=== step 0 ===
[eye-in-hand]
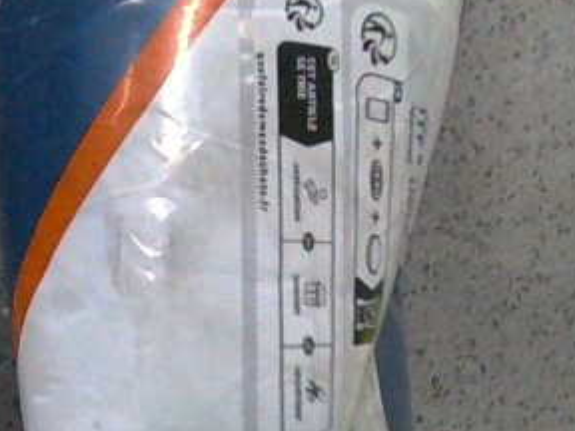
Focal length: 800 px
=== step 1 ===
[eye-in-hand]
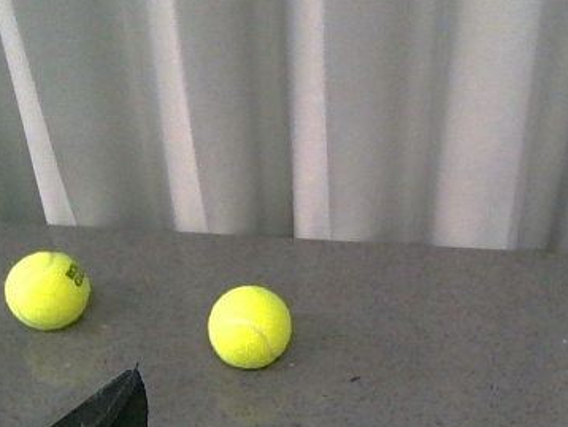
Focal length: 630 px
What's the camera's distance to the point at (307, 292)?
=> Around 62.4 centimeters.
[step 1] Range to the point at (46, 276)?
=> Estimated at 55.6 centimeters.
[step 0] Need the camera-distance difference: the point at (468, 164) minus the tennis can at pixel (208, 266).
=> The point at (468, 164) sits 12.8 centimeters further back.
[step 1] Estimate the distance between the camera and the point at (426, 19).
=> The point at (426, 19) sits about 61.4 centimeters away.
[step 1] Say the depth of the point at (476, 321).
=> Its depth is about 57.0 centimeters.
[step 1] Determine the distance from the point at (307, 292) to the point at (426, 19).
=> I get 29.0 centimeters.
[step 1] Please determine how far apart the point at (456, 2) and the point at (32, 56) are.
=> approx 41.8 centimeters
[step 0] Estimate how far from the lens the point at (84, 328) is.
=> 6.8 centimeters, roughly.
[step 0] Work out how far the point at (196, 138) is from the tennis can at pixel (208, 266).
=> That's roughly 1.1 centimeters.
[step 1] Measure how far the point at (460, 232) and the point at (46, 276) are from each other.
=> Looks like 42.6 centimeters.
